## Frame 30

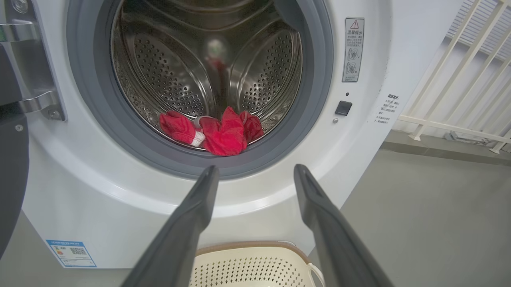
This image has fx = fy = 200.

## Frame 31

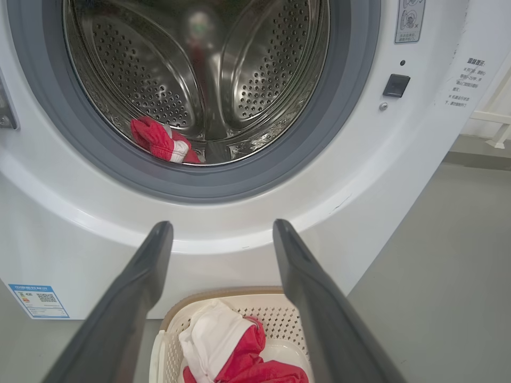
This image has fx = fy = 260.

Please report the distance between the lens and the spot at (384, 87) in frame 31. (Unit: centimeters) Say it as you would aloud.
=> Twenty-eight centimetres
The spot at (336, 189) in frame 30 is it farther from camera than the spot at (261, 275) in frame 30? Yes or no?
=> No
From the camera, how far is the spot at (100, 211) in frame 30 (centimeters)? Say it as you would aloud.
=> Thirty-two centimetres
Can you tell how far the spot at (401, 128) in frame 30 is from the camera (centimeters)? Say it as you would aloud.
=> One hundred forty-eight centimetres
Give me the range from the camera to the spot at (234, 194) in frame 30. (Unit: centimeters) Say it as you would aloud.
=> Thirty-seven centimetres
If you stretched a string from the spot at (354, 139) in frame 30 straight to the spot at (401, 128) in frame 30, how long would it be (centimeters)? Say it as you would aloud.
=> One hundred fifty-one centimetres
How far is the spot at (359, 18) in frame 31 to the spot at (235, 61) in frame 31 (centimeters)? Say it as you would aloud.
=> Thirty-six centimetres
